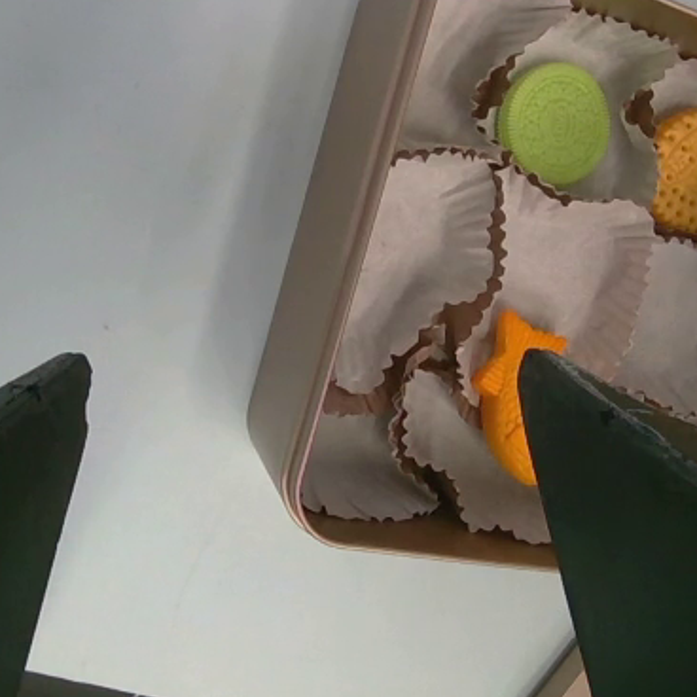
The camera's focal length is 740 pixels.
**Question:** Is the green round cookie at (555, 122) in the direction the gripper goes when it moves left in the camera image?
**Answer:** no

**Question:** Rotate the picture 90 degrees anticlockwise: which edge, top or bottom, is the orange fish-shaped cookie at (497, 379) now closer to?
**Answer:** top

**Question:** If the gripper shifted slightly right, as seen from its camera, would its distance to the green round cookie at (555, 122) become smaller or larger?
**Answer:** smaller

